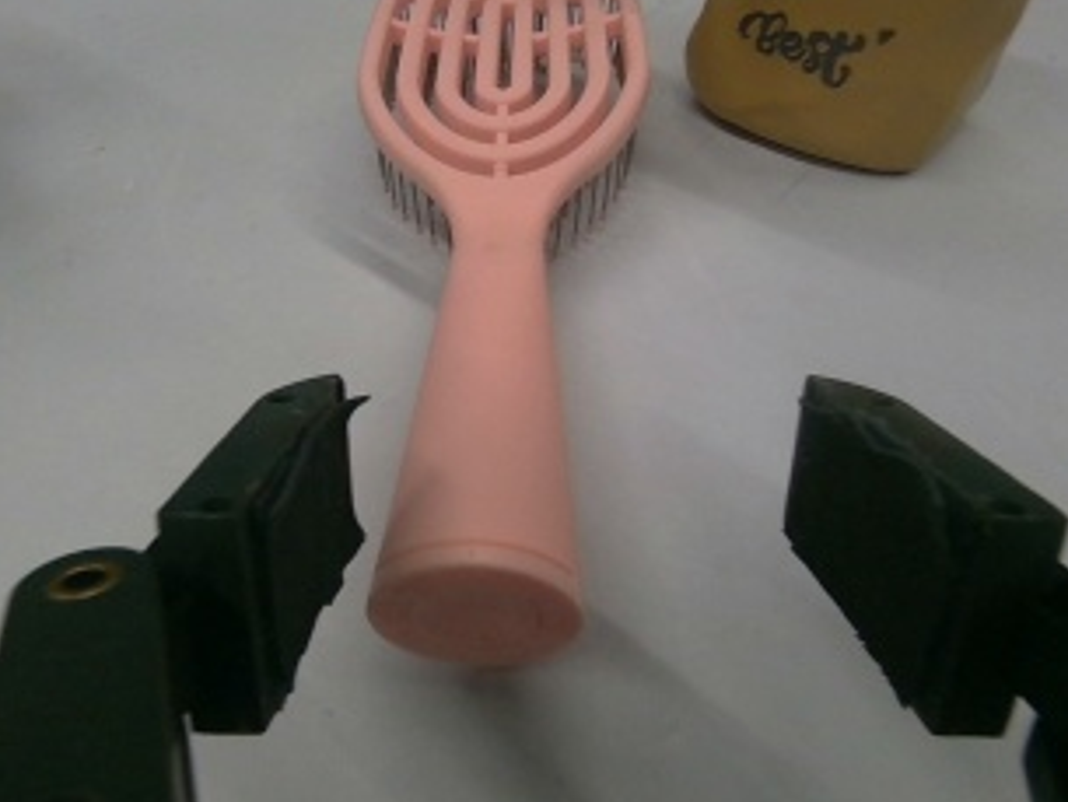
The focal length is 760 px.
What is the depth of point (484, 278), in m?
0.151
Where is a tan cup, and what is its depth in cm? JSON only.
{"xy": [842, 71], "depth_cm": 18.8}
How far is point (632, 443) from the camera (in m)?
0.155
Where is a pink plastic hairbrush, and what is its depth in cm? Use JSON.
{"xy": [502, 82], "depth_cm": 19.3}
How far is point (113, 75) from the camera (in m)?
0.269
